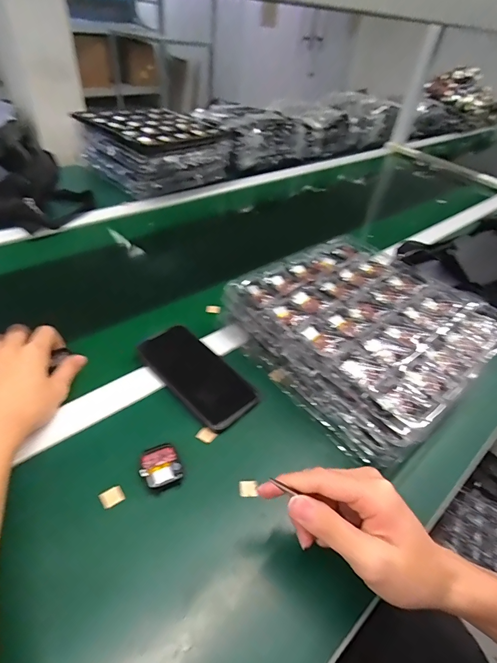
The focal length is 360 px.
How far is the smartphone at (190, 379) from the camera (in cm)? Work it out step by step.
Opposite edges: (156, 335), (239, 418)
True size across the line of sight ≈ 14.7 cm
Size in the image = √((239 - 156)² + (418 - 335)²) = 117 px
Distance from the camera = focal length × true size / size in the image = 360 × 14.7 / 117 = 45.2 cm
